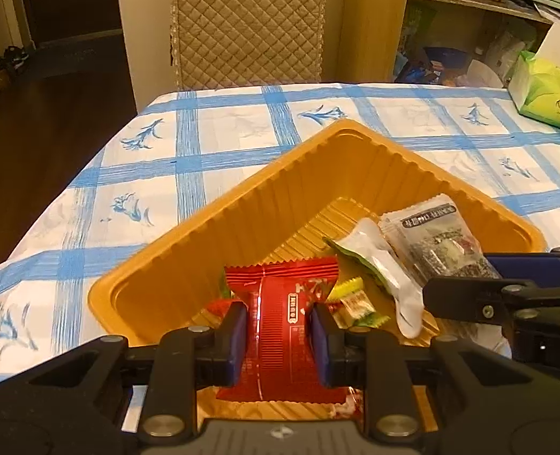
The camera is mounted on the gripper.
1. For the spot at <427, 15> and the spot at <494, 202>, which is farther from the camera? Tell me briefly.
It would be the spot at <427, 15>.
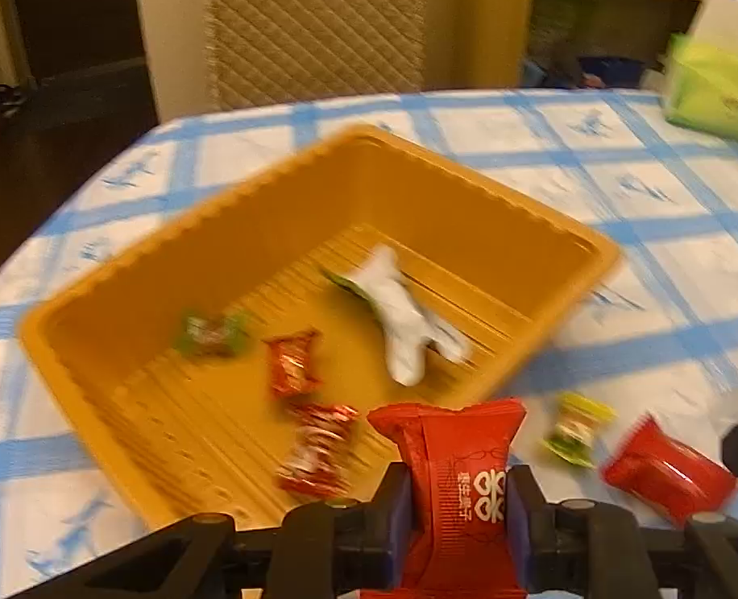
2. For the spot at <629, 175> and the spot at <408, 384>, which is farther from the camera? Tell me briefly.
It would be the spot at <629, 175>.
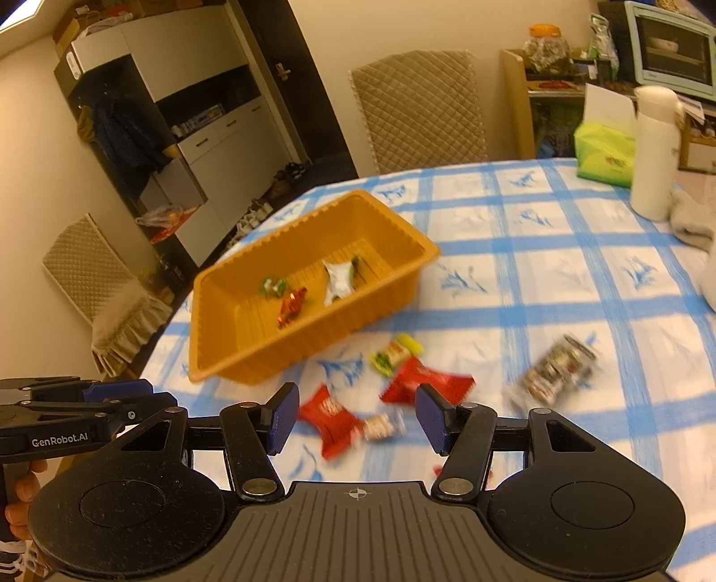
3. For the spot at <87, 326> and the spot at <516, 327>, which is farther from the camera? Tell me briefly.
It would be the spot at <87, 326>.
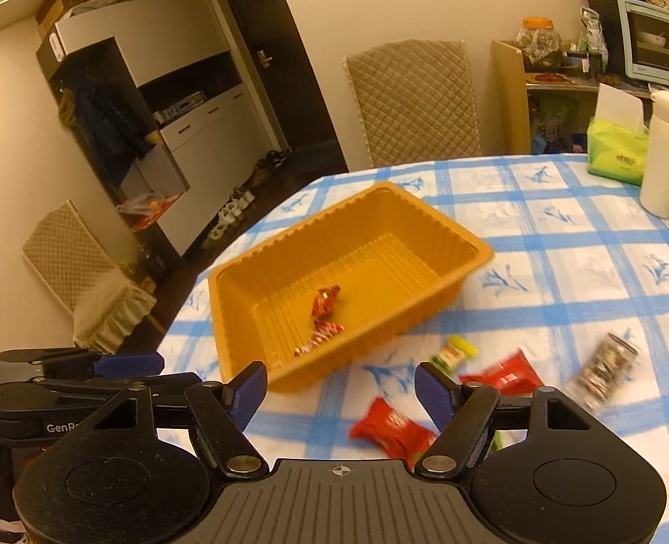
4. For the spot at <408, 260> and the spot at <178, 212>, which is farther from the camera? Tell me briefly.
It would be the spot at <178, 212>.
